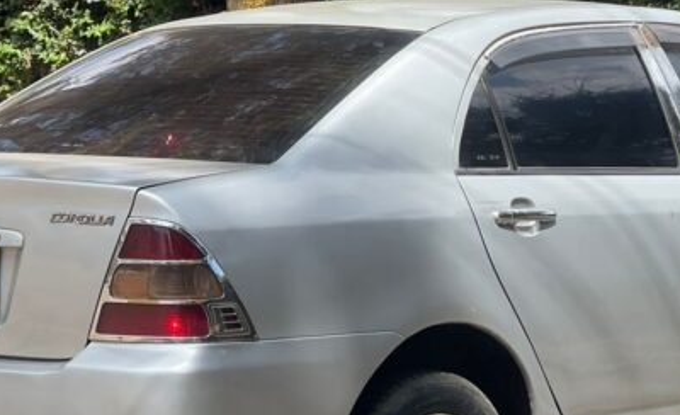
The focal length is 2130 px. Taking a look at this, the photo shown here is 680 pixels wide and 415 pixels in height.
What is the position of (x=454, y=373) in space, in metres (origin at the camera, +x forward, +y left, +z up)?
(5.92, -0.32, -0.46)

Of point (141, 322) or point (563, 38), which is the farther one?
point (563, 38)

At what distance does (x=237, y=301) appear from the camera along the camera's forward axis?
5279 mm

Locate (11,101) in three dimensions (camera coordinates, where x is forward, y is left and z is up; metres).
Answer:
(6.67, 1.02, 0.33)

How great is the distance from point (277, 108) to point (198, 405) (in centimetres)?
104

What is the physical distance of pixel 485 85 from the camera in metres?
6.14

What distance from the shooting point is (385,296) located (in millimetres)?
5555

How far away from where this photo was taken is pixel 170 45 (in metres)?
6.62

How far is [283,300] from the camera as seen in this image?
5348mm

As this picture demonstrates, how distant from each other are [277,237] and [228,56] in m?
1.12

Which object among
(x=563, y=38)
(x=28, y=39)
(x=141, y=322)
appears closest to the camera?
(x=141, y=322)

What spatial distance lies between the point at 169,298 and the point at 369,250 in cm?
59

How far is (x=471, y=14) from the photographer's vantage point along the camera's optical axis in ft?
20.9

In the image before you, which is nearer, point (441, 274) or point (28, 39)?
point (441, 274)

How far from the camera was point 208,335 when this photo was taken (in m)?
5.25

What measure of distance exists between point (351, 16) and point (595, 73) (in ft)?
2.52

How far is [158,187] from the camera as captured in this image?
534cm

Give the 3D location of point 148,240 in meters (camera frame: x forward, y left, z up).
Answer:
(5.28, 0.47, -0.08)

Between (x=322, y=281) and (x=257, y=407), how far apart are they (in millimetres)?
372

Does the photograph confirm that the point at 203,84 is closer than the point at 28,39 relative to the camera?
Yes

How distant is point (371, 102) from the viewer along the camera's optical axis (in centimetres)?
583

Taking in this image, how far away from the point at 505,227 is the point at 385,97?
0.50m

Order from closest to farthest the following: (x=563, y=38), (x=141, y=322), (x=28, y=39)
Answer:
1. (x=141, y=322)
2. (x=563, y=38)
3. (x=28, y=39)
